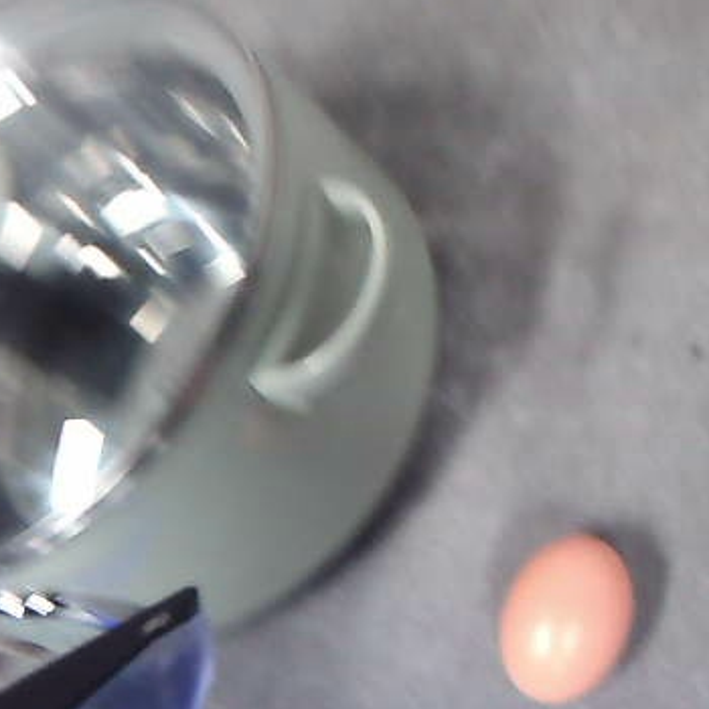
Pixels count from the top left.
Moving the lid over to the egg requires a horizontal shift in the frame to the right.
Sliding the egg over to the lid would move it in the image in this vertical direction: up.
